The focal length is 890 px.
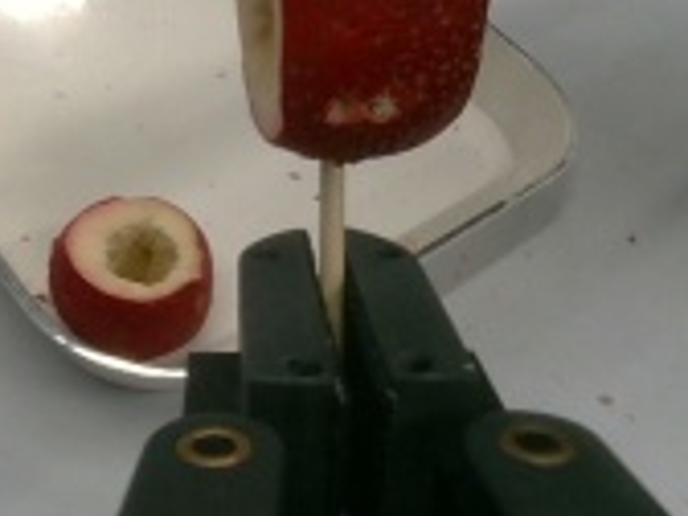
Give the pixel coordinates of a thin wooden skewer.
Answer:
[333, 198]

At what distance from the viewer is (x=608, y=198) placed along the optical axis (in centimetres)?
24.6

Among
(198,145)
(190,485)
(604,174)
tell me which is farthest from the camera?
(604,174)

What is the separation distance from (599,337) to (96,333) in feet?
0.39

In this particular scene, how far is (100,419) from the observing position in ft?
0.53

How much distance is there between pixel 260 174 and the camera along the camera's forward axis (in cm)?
20.7

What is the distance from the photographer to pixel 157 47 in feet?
0.73

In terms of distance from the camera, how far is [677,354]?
21.8cm

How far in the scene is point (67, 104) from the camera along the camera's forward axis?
0.661 feet

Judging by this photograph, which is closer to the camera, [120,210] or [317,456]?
[317,456]

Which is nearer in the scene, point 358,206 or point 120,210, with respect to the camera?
point 120,210

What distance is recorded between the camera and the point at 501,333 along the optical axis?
205mm

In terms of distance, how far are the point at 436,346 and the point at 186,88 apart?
0.15 meters

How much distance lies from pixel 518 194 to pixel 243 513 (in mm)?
156

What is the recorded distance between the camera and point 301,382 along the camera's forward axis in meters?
0.08

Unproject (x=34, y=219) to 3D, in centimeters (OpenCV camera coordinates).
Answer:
(-6.5, -0.8, 17.9)

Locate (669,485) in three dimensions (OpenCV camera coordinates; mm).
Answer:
(66, 47, 194)

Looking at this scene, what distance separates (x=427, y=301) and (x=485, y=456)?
0.071ft
